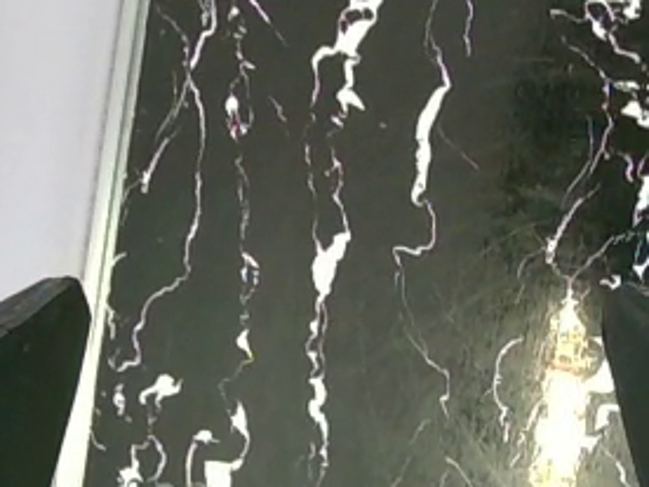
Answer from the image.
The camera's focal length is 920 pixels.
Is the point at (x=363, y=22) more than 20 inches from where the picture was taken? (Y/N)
N
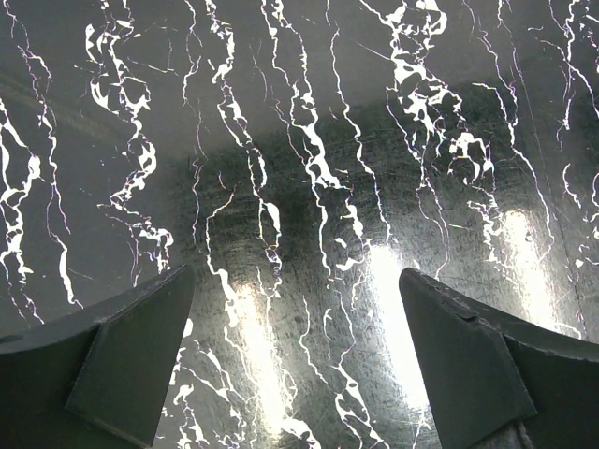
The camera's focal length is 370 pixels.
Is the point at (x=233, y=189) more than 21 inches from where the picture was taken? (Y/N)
N
